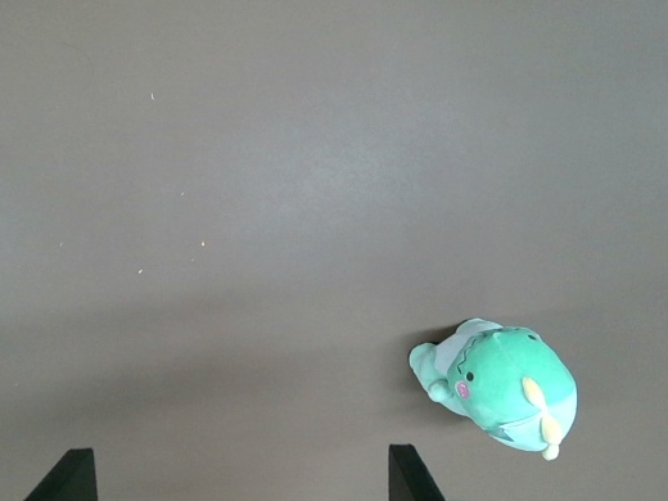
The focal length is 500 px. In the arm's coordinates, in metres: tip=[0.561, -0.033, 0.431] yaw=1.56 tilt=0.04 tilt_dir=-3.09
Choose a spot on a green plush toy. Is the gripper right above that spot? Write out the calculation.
Green plush toy: pixel (493, 371)
Where the gripper would land: (263, 296)
Offset right in the picture ≈ 0.202 m
Offset up in the picture ≈ -0.049 m
Picture right, in the arm's axes = (cos(yaw), sin(yaw)) = (cos(1.56), sin(1.56)) = (0.011, 1.000)
Picture up, in the arm's axes = (-sin(yaw), cos(yaw)) = (-1.000, 0.011)
Move = offset right × picture right + offset up × picture up = 0.202 × (0.011, 1.000) + (-0.049) × (-1.000, 0.011) = (0.051, 0.201) m
New position = tip + move = (0.561, -0.033) + (0.051, 0.201) = (0.612, 0.168) m
Distance to move = √(0.051² + 0.201²) = 0.207 m
Lined up (within 0.02 m)? 0.207 ≥ 0.02, so no
